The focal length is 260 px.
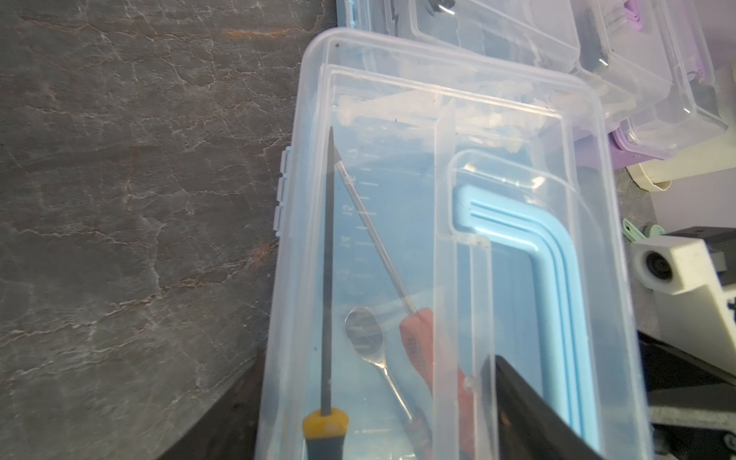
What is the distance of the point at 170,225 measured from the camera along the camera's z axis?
17.1 cm

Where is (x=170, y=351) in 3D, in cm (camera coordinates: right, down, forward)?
(-12.2, 7.0, 16.1)

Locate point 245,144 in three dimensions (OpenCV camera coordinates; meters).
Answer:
(-0.094, -0.061, 0.197)

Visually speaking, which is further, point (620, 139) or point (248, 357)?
point (620, 139)

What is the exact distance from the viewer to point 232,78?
20.1 centimetres

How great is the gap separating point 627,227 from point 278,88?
0.55m

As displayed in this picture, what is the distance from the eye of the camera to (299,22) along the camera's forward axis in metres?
0.23

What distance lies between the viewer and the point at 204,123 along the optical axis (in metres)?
0.19

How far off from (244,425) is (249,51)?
24.0 cm

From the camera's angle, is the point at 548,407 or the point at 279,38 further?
the point at 279,38

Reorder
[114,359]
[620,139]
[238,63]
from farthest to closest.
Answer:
[620,139] > [238,63] > [114,359]

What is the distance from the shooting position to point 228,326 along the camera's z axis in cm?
17.5

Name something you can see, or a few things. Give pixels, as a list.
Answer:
- lid [398,99]

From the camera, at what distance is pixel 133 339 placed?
0.508ft

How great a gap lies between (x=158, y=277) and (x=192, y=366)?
57mm

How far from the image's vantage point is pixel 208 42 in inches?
7.78

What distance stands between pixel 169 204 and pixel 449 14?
0.21 metres

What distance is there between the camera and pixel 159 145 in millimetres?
175
